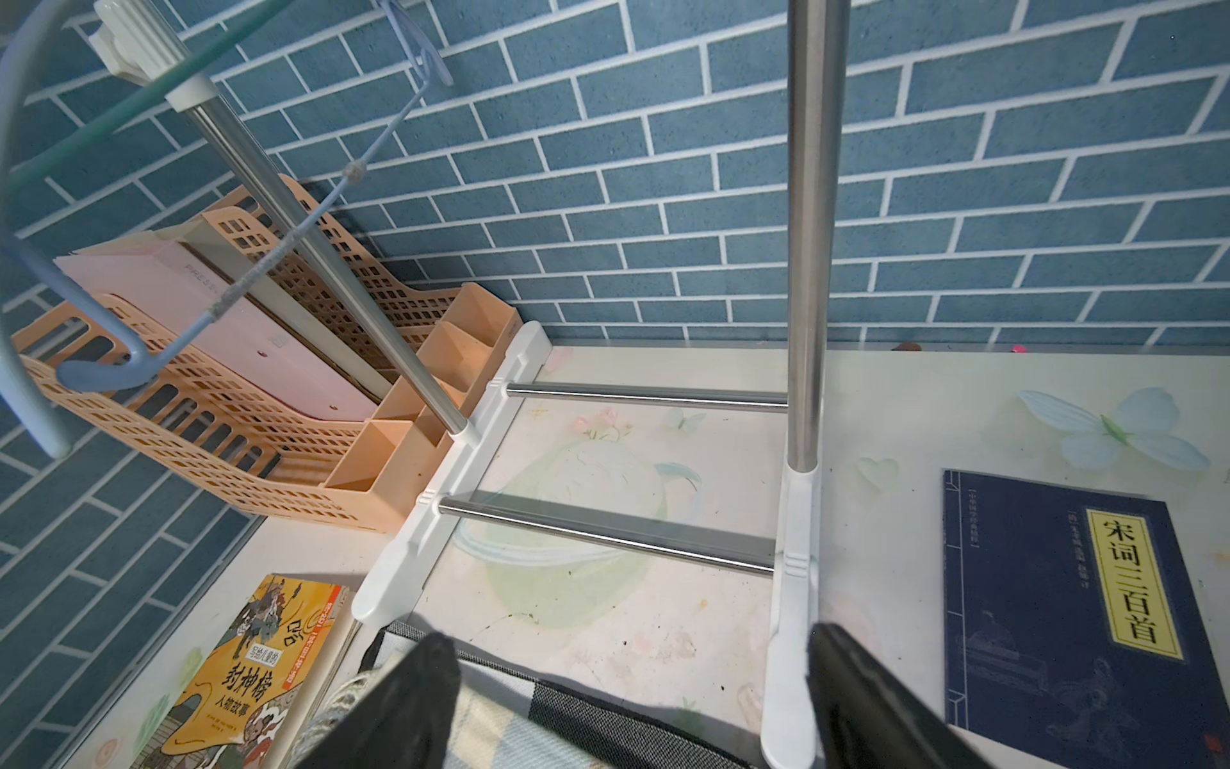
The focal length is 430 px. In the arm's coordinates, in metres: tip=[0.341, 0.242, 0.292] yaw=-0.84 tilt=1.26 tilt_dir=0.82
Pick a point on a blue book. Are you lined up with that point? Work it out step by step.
Blue book: pixel (1078, 612)
Where the gripper would land if lowered straight down: below the picture
Error right in the picture ≈ 0.246 m
Error up in the picture ≈ 0.081 m
Picture right, in the arm's axes = (cos(yaw), sin(yaw)) = (cos(-0.84), sin(-0.84)) = (0.667, -0.745)
Picture up, in the arm's axes = (-sin(yaw), cos(yaw)) = (0.745, 0.667)
Move = error right × picture right + error up × picture up = 0.246 × (0.667, -0.745) + 0.081 × (0.745, 0.667) = (0.224, -0.129) m
Goal = tip + move = (0.341, 0.242) + (0.224, -0.129) = (0.565, 0.113) m
Distance to move = √(0.224² + (-0.129)²) = 0.258 m
Lined up (within 0.02 m)? 0.258 ≥ 0.02, so no
